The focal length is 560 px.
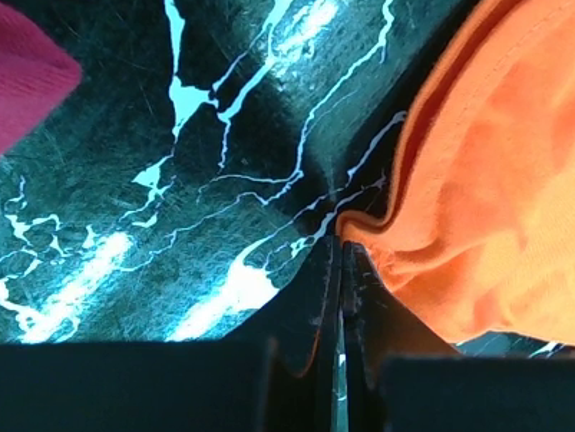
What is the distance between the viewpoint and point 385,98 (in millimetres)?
127

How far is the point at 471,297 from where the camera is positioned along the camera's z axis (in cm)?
20.0

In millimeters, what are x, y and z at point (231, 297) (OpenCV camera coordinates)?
(-16, 23, 166)

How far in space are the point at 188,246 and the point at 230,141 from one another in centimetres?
3.4

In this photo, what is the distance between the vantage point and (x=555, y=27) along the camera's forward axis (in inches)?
4.81

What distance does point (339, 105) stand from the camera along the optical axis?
125 millimetres

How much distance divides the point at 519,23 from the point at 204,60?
6.8 cm

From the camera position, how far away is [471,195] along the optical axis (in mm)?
161

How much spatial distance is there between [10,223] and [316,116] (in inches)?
2.65

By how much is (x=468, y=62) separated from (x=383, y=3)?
0.085 feet

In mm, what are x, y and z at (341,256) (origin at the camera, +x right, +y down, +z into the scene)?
(13, 9, 130)

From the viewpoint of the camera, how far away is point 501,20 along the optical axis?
0.376 ft

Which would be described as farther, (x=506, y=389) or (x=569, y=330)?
(x=569, y=330)

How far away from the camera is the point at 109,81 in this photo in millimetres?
104

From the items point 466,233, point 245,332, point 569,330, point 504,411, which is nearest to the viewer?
point 504,411

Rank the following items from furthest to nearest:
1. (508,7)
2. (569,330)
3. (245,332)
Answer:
(569,330), (508,7), (245,332)

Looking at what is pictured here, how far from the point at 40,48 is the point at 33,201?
0.05 m

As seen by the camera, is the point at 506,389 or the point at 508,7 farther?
the point at 508,7

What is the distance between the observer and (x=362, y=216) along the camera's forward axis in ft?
0.50

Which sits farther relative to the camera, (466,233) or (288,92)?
(466,233)

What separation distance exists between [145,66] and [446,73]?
65 millimetres

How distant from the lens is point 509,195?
0.17 meters

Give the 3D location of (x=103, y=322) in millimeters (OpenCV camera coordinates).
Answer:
(-48, 28, 154)
